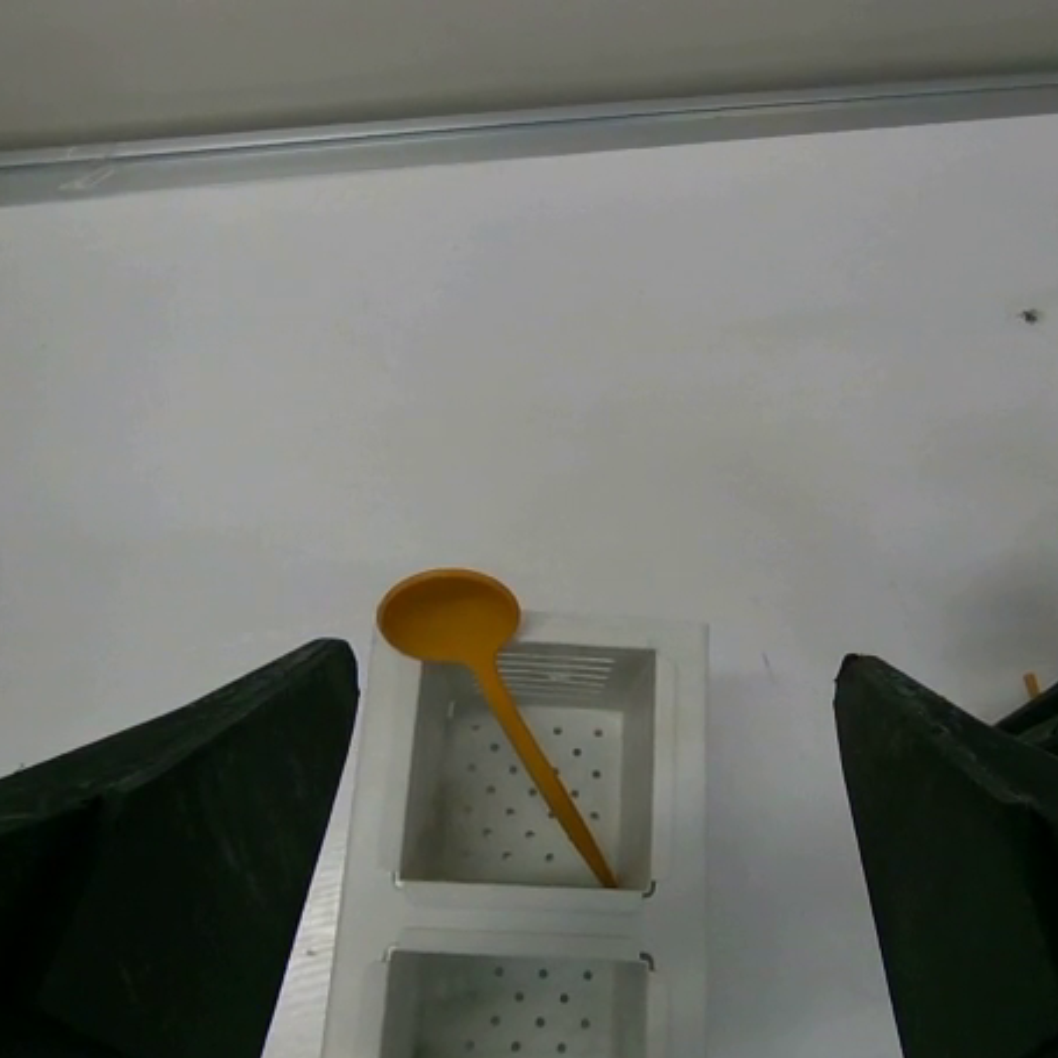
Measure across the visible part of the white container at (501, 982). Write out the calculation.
Actual size ≈ 10.4 cm
Edges: (347, 865), (703, 865)
Apparent size = 703 − 347 = 356 px
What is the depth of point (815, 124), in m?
0.555
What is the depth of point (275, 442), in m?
0.448
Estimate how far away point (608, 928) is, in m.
0.264
